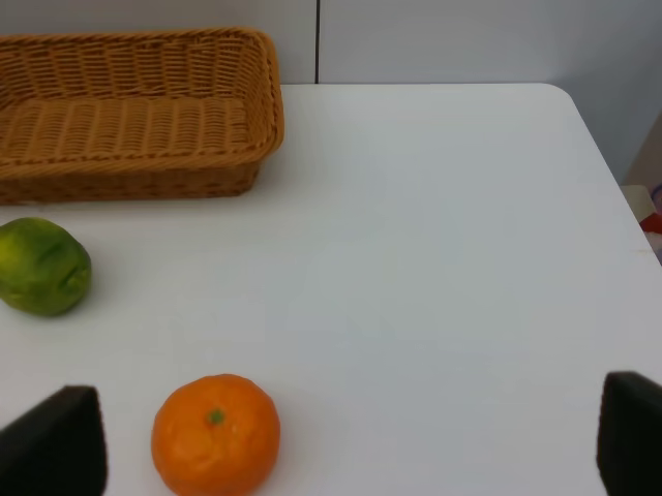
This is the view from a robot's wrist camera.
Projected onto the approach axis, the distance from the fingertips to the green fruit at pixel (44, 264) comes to 28.0cm.
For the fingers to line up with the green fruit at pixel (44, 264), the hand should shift 19.0cm to the left.
